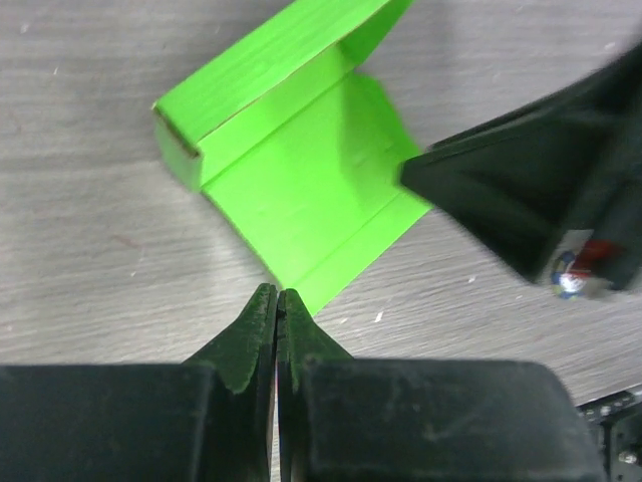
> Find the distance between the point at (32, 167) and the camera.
19.8 centimetres
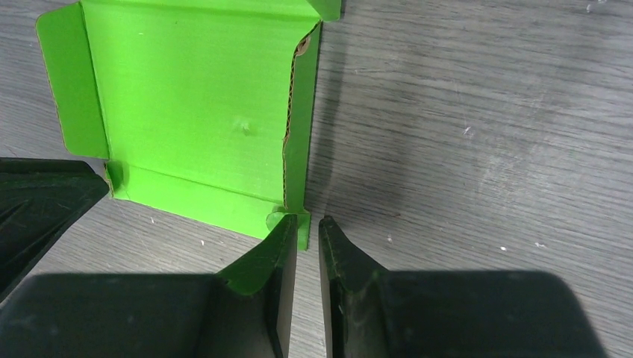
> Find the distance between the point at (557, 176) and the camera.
11.2 centimetres
